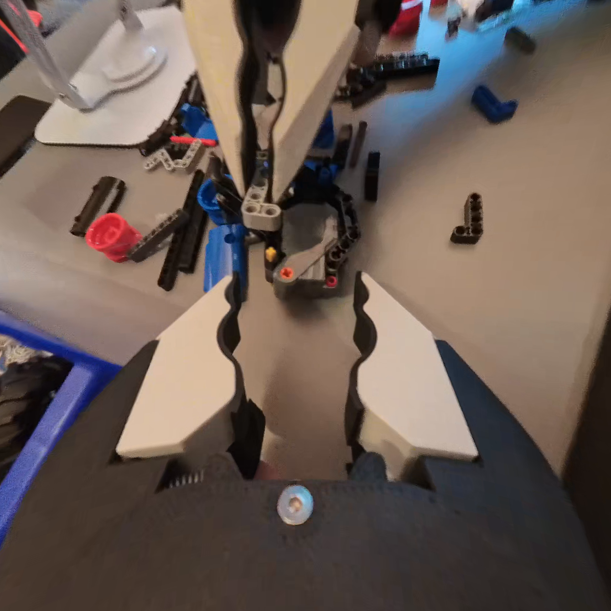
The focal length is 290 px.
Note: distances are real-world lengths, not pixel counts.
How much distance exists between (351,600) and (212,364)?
2.28 inches

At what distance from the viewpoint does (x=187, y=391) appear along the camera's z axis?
0.073m

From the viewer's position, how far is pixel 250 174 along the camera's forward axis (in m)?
0.120

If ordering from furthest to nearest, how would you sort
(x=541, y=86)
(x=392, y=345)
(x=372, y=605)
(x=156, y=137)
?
1. (x=156, y=137)
2. (x=541, y=86)
3. (x=392, y=345)
4. (x=372, y=605)

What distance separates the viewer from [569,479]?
0.120m

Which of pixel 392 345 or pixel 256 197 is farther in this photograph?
pixel 256 197

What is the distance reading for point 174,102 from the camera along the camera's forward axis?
10.79 inches

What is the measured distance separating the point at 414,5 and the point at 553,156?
173mm

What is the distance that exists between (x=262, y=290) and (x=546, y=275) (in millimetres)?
158

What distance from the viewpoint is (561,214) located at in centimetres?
16.7

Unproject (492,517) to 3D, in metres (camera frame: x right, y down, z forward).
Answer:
(0.033, 0.038, 0.052)

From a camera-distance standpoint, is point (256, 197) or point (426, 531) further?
point (256, 197)

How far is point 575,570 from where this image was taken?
46 mm

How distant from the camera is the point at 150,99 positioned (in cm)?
28.3

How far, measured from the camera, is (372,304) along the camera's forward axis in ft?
0.356

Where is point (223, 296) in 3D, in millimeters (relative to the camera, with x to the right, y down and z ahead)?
(-32, -3, 111)

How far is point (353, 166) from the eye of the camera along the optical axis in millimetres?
207

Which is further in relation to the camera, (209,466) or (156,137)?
(156,137)

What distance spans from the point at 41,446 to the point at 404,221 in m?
0.217

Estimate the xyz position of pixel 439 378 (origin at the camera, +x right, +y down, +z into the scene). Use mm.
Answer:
(36, 20, 79)

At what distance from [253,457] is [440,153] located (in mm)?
223

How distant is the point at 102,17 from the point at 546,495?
24.77 inches

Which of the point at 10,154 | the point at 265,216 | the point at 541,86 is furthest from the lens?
the point at 10,154
